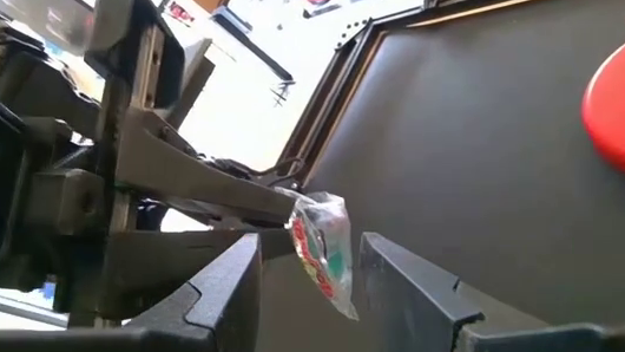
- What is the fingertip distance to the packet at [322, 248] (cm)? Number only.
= 1.7
